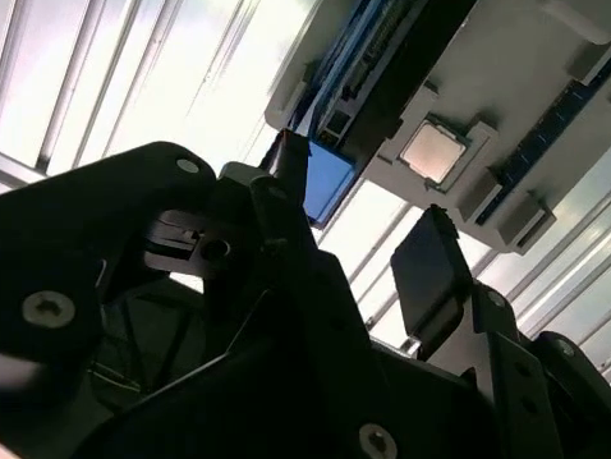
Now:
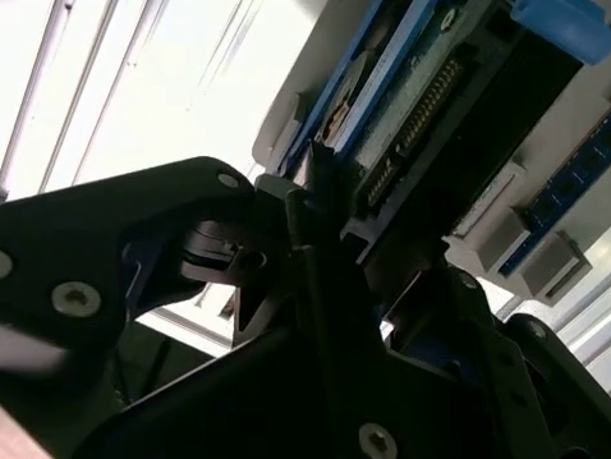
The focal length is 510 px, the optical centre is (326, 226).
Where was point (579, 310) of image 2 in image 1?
[549, 261]
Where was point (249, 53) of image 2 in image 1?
[261, 32]
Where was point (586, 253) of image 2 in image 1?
[553, 209]
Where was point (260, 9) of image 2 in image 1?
out of view
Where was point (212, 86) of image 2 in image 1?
[229, 61]
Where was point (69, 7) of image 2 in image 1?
out of view
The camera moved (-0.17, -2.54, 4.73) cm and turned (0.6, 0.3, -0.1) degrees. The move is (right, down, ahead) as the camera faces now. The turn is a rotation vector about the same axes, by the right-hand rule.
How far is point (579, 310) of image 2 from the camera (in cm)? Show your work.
Same point in image 1: (549, 261)
Lens distortion: small
With the camera's turn undone = (549, 261) rotated by (-0.6, -0.3, 0.1) degrees = (546, 267)
Parallax in y = 267 - 310 = -43 px
Pixels from centre = 267 - 226 = 41 px
Depth = (focal length * move down - pixels from centre * move ahead) / parallax = (510 * (-2.54) - 41 * 4.73) / (-43) = (-1295.4 - 193.93) / (-43) = -1489.33 / (-43) = 34.6 cm
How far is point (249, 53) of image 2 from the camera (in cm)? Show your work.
Same point in image 1: (261, 32)
Lens distortion: small
With the camera's turn undone = (261, 32) rotated by (-0.6, -0.3, 0.1) degrees = (259, 38)
Parallax in y = 38 - 53 = -15 px
Pixels from centre = 38 - 226 = -188 px
Depth = (focal length * move down - pixels from centre * move ahead) / parallax = (510 * (-2.54) - (-188) * 4.73) / (-15) = (-1295.4 - (-889.24)) / (-15) = -406.16 / (-15) = 27.1 cm
